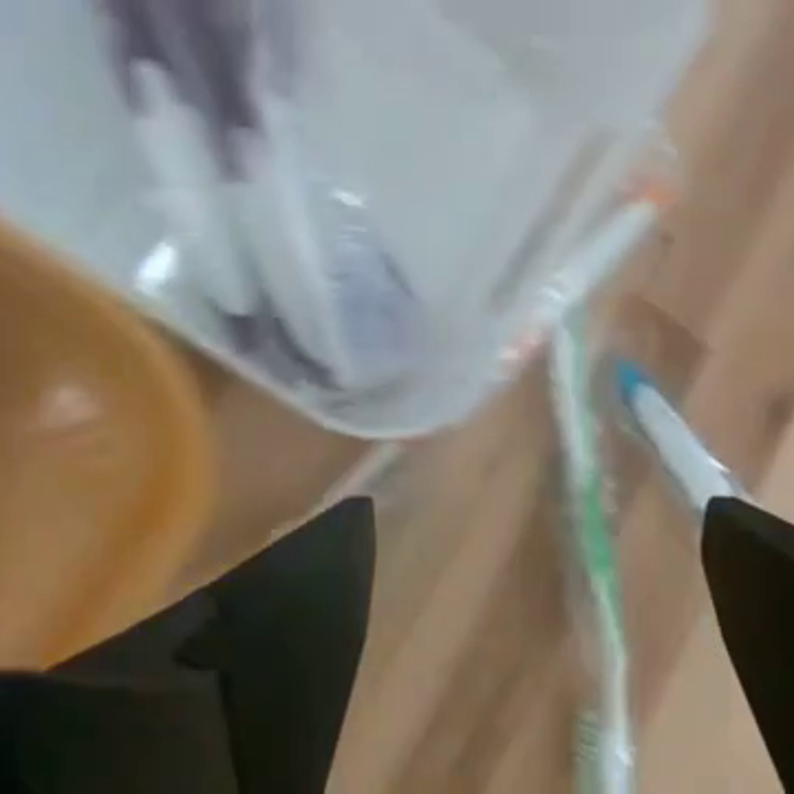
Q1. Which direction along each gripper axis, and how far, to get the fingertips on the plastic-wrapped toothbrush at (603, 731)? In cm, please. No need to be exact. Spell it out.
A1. Three centimetres to the right, twelve centimetres down, eight centimetres forward

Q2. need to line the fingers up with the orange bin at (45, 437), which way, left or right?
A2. Left

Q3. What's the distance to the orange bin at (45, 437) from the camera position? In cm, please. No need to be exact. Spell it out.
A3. Eighteen centimetres

